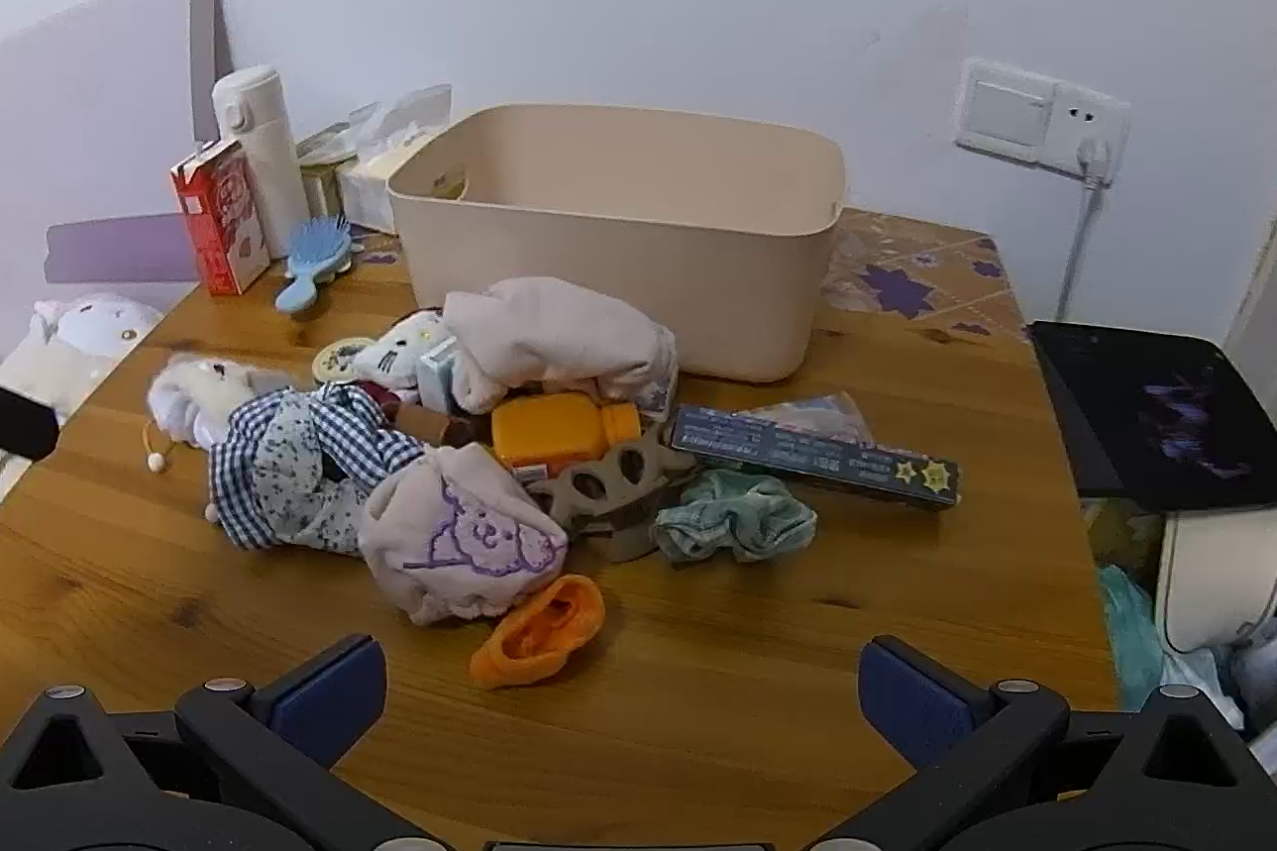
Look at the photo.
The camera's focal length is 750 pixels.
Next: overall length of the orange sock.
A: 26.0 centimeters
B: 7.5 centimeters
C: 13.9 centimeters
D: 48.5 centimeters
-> B
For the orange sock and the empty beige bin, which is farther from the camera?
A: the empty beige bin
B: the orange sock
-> A
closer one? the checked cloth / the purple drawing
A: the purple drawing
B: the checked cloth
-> A
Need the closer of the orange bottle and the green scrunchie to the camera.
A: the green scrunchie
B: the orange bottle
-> A
